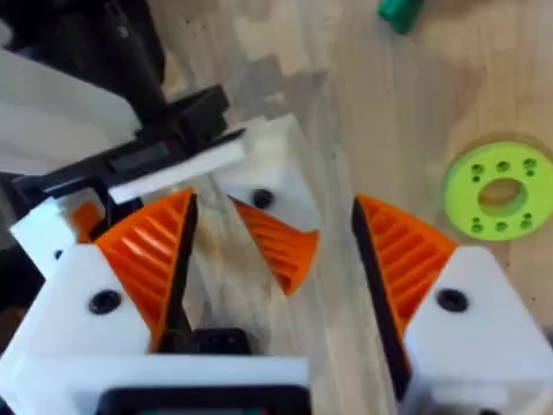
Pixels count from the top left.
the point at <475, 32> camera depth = 32 centimetres
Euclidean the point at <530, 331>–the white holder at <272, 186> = 12 centimetres
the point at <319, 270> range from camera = 45 centimetres
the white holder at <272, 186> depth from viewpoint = 19 centimetres
